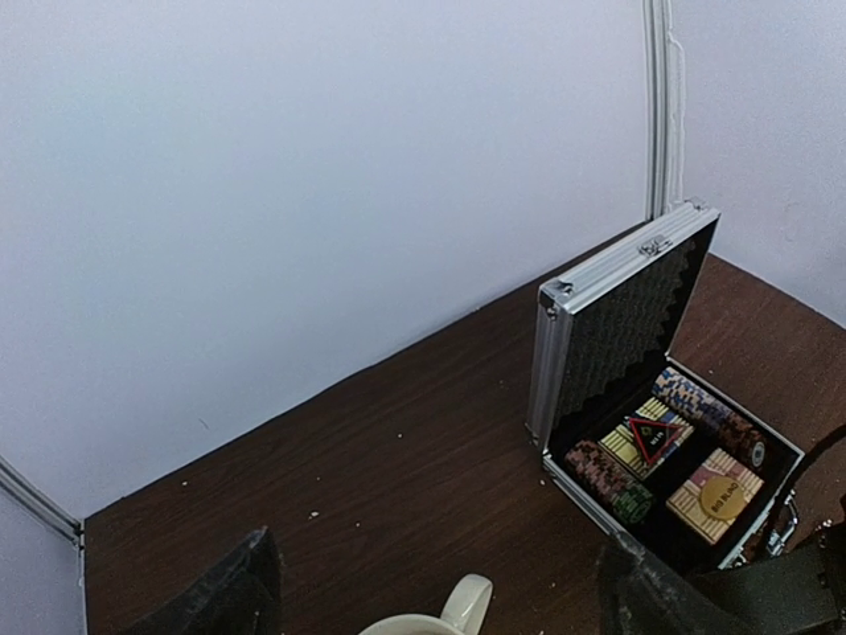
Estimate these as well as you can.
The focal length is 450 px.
Suppose I rotate this shot 90° clockwise to make it portrait. Will the small silver aluminium briefcase near (595,300) sit higher or lower in the frame than the white patterned ceramic mug near (465,609)? Answer: lower
Passing an item from the spot of the white patterned ceramic mug near (465,609) to the spot of the small silver aluminium briefcase near (595,300), which image direction does it move: right or left? Answer: right
If a scanner read this picture from top to bottom, which of the small silver aluminium briefcase near (595,300) or the white patterned ceramic mug near (465,609) would get scanned first? Answer: the small silver aluminium briefcase
